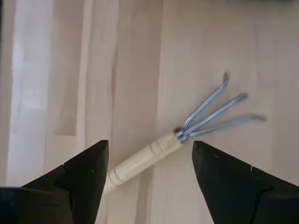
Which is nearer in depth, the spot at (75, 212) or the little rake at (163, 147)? The spot at (75, 212).
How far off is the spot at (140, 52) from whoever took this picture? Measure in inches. 8.0 in.
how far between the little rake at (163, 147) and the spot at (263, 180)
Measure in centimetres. 11.5 cm.
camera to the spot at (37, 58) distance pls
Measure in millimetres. 248 mm.
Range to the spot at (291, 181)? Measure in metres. 0.160 m.
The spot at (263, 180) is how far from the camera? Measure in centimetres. 6.8 cm.
